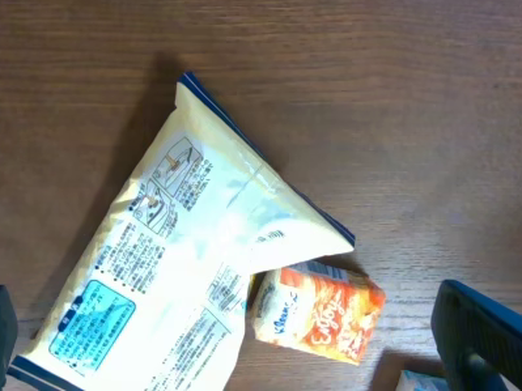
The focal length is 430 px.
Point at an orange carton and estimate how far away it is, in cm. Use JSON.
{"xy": [318, 305], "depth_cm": 26.8}
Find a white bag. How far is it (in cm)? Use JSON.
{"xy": [207, 222], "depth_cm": 22.8}
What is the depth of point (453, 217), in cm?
29.1
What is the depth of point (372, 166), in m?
0.280
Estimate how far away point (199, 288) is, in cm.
25.5
